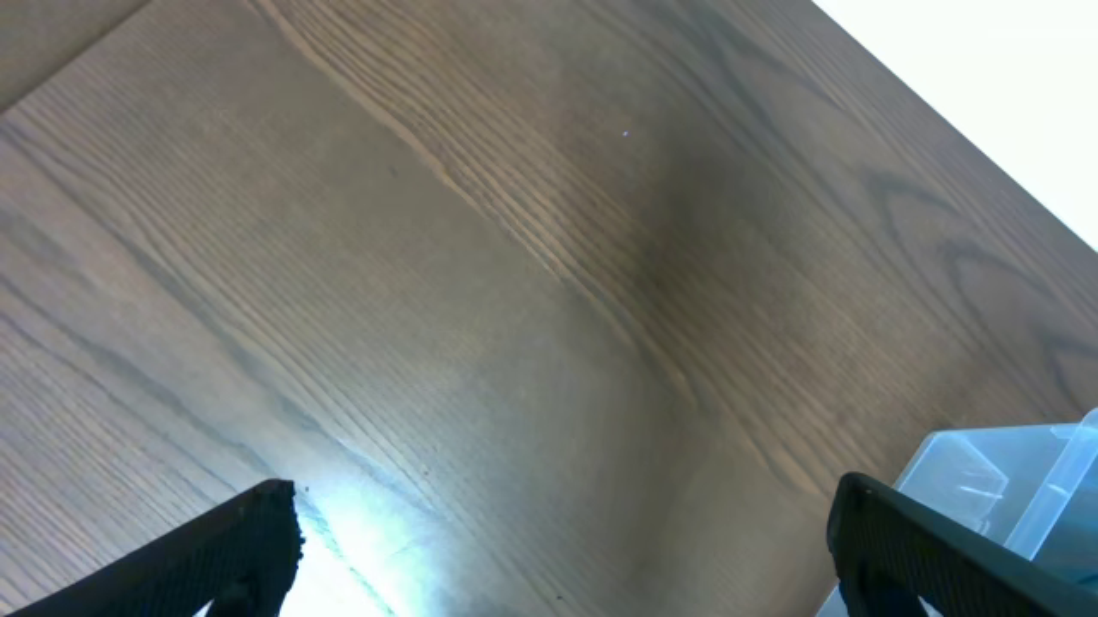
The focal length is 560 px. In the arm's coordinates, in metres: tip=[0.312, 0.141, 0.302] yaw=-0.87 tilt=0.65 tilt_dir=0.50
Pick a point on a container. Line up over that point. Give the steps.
Container: pixel (1007, 479)
Going straight down, the gripper lands at: (483, 432)
Offset right in the picture ≈ 0.338 m
Offset up in the picture ≈ -0.026 m
Picture right, in the arm's axes = (cos(yaw), sin(yaw)) = (cos(-0.87), sin(-0.87)) = (0.645, -0.764)
Picture up, in the arm's axes = (-sin(yaw), cos(yaw)) = (0.764, 0.645)
Move = offset right × picture right + offset up × picture up = 0.338 × (0.645, -0.764) + (-0.026) × (0.764, 0.645) = (0.198, -0.275) m
Target = tip + move = (0.312, 0.141) + (0.198, -0.275) = (0.510, -0.134) m
Distance to move = √(0.198² + (-0.275)²) = 0.339 m
Lined up already (within 0.02 m)? 0.339 ≥ 0.02, so no
